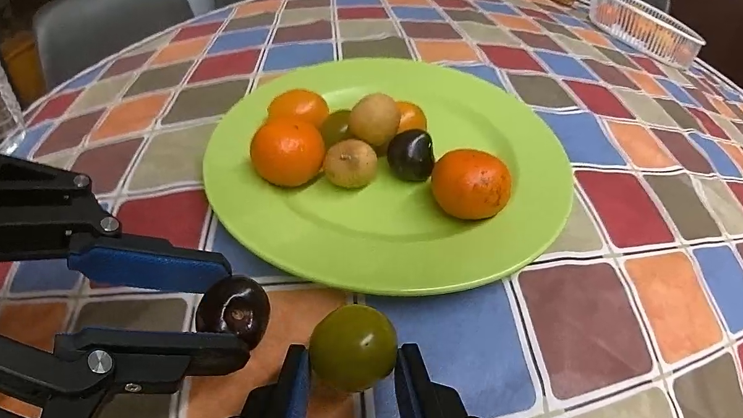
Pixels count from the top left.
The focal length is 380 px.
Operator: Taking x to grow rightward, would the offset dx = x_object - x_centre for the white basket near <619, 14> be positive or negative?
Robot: positive
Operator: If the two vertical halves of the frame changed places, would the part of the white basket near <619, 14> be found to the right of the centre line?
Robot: no
